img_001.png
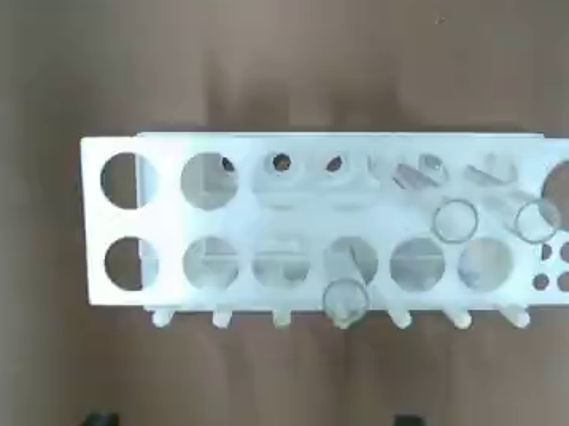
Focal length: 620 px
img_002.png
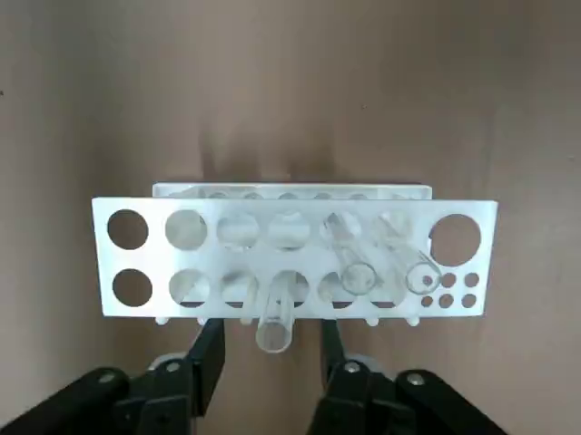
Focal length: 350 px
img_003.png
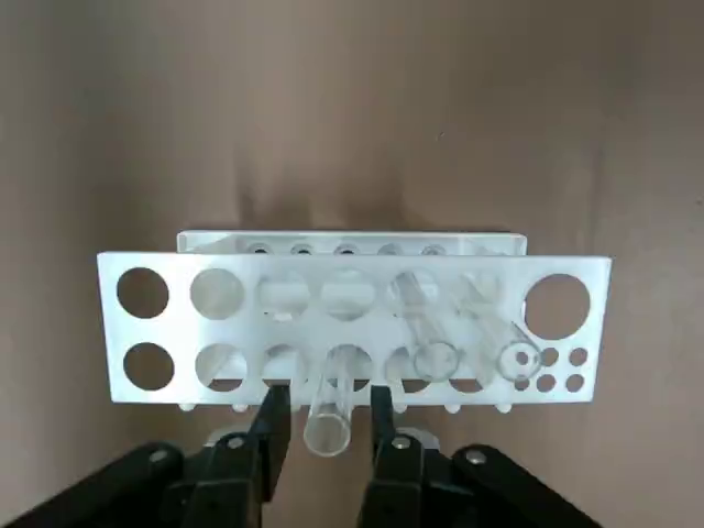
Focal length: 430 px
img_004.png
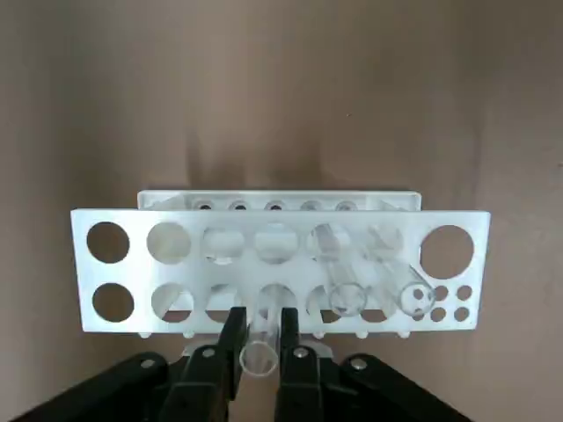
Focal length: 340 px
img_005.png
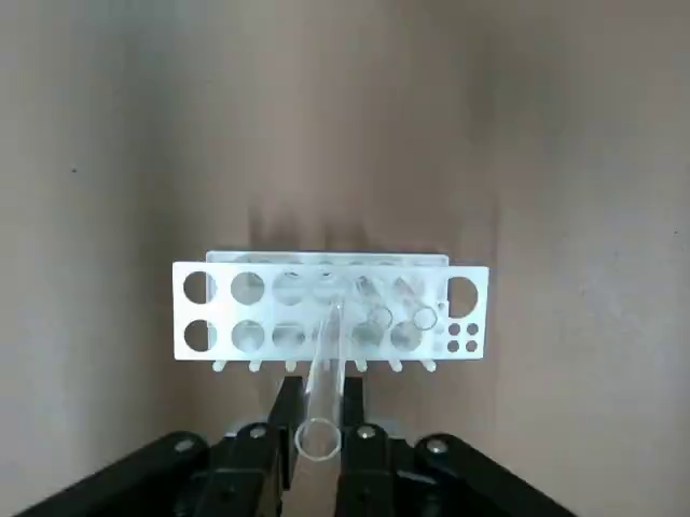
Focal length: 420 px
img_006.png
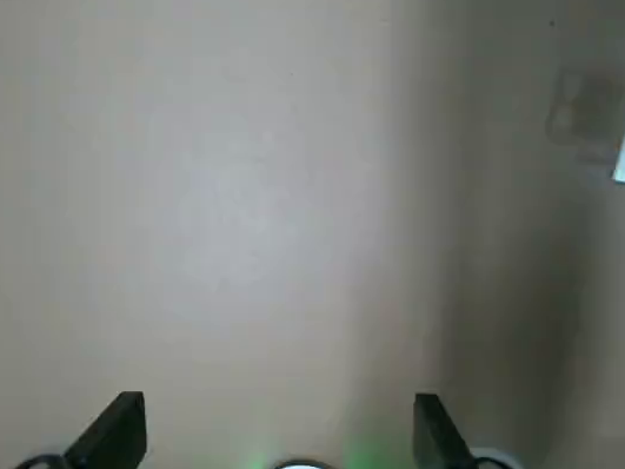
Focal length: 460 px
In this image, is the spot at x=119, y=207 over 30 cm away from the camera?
Yes
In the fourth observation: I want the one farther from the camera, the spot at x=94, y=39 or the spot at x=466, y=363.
The spot at x=466, y=363
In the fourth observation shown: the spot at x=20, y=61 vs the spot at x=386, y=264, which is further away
The spot at x=20, y=61
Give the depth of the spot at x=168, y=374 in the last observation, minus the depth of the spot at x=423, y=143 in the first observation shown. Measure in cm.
43.9 cm
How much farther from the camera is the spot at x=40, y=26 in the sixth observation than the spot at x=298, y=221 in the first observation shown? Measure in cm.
30.1 cm
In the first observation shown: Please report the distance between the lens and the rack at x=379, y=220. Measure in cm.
24.8 cm
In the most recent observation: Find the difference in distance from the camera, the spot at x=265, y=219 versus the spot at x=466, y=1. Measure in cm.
8.4 cm
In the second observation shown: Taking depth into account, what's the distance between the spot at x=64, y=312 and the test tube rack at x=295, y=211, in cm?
24.4 cm
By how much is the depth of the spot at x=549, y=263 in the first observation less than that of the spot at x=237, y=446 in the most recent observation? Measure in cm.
46.5 cm
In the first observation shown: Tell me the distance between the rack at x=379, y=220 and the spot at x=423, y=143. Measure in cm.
3.5 cm
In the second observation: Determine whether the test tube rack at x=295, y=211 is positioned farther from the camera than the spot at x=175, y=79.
No
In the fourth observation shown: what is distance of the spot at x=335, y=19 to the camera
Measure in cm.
24.8 cm
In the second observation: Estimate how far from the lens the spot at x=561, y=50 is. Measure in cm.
26.5 cm
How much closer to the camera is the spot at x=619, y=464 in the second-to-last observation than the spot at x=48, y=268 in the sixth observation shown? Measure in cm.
20.5 cm
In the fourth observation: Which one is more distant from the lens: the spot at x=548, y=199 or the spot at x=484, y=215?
The spot at x=548, y=199
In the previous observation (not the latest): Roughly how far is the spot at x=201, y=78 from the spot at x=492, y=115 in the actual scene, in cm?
26.1 cm
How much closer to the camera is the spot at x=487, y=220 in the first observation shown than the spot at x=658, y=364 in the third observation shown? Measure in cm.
5.0 cm
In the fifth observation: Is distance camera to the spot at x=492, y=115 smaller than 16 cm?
No
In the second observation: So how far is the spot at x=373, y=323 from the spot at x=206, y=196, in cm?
15.6 cm
